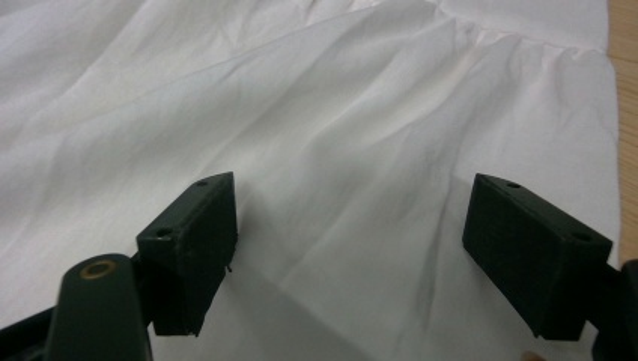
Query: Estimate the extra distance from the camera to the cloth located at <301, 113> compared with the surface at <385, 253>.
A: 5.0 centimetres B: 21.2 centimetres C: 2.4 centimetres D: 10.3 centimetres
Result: C
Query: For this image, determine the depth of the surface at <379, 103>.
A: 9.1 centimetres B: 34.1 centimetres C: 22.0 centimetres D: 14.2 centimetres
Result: D
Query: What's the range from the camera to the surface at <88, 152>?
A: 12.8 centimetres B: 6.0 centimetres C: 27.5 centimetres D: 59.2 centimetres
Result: A
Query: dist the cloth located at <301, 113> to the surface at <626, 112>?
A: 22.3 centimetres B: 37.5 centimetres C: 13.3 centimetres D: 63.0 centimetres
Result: C
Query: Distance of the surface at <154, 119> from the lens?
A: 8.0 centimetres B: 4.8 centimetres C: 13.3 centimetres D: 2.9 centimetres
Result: C
